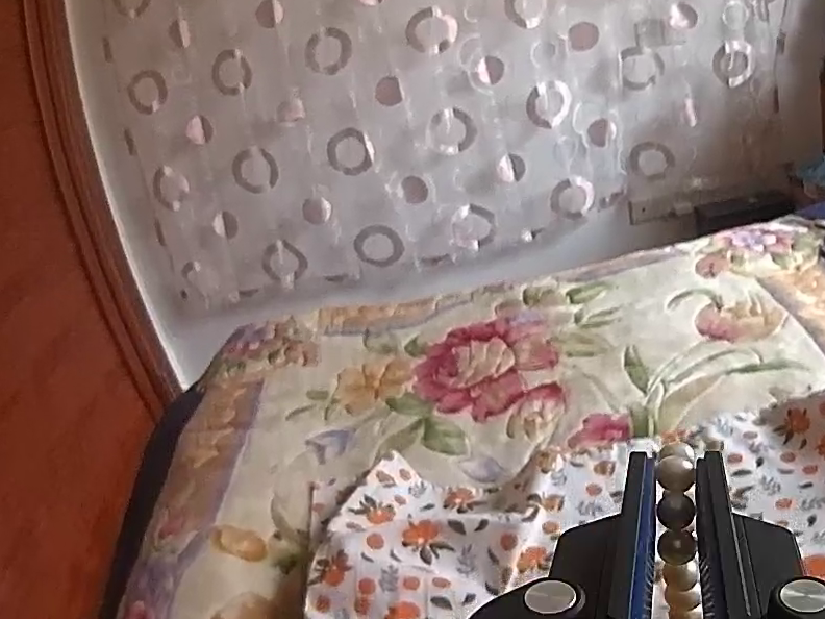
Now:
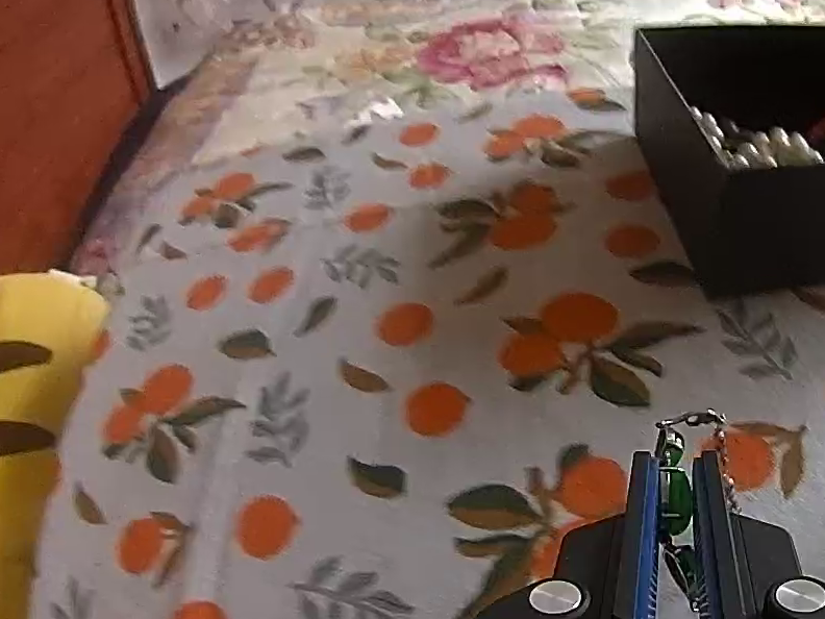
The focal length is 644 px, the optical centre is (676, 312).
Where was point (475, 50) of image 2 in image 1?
[473, 368]
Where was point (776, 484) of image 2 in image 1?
out of view
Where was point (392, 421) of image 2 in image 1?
out of view
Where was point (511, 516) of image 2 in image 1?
out of view
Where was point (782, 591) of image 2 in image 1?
on the gripper
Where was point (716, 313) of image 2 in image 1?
out of view
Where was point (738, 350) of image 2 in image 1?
out of view
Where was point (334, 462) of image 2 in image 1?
out of view
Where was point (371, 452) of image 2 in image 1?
out of view
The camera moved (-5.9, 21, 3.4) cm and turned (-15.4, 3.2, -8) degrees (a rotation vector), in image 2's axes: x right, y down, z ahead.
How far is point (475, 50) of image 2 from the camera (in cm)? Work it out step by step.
Same point in image 1: (473, 368)
Lens distortion: too large to triangulate
Depth ~ 102.2 cm
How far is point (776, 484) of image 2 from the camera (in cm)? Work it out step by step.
Same point in image 1: out of view, so can't triangulate
Depth ~ 18.0 cm
